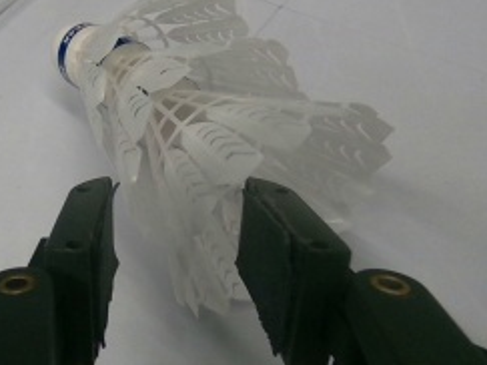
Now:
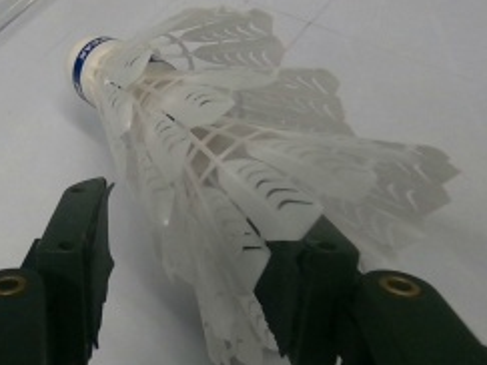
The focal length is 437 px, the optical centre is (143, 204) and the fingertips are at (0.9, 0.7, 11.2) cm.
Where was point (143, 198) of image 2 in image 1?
[117, 161]
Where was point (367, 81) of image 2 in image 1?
[332, 58]
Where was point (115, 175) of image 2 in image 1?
[95, 146]
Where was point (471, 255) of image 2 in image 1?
[420, 211]
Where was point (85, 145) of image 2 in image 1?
[70, 124]
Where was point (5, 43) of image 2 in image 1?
out of view
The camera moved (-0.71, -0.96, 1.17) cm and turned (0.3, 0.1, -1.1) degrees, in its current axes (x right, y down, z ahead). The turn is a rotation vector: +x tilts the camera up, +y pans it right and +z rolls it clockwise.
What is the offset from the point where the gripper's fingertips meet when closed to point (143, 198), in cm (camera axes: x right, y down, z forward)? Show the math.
In image 1: (117, 161)
Lens distortion: small
Corrected for the turn = (117, 161) rotated by (-0.3, -0.1, 1.1) degrees = (117, 163)
Parallax in y = 163 − 198 = -35 px
Pixels from centre = 163 − 204 = -41 px
Depth = (focal length × move down − pixels from centre × move ahead) / parallax = (437 × (-0.96) − (-41) × 1.17) / (-35) = (-419.52 − (-47.97)) / (-35) = -371.55 / (-35) = 10.6 cm
Right of the camera = (x − centre x) × depth / focal length = (143 − 143) × 10.6 / 437 = 0.0 cm
Down from the camera = (y − centre y) × depth / focal length = (198 − 204) × 10.6 / 437 = -0.1 cm
Offset = (right, down, depth) − fingertips = (0.0, -0.1, 10.6) − (0.9, 0.7, 11.2) = (-0.9, -0.8, -0.6) cm
Between the fingers? yes
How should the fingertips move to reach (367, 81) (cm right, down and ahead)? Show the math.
In image 1: (332, 58)
Lens distortion: small
Corrected for the turn = (332, 58) rotated by (-0.3, -0.1, 1.1) degrees = (334, 64)
Parallax in x = 334 − 367 = -33 px
Pixels from centre = 334 − 143 = 191 px
Depth = (focal length × move right − pixels from centre × move ahead) / parallax = (437 × (-0.71) − 191 × 1.17) / (-33) = (-310.27 − 223.47) / (-33) = -533.74 / (-33) = 16.2 cm
Right of the camera = (x − centre x) × depth / focal length = (367 − 143) × 16.2 / 437 = 8.3 cm
Down from the camera = (y − centre y) × depth / focal length = (81 − 204) × 16.2 / 437 = -4.6 cm
Offset = (right, down, depth) − fingertips = (8.3, -4.6, 16.2) − (0.9, 0.7, 11.2) = (7.4, -5.3, 5.0) cm
Between the fingers? no
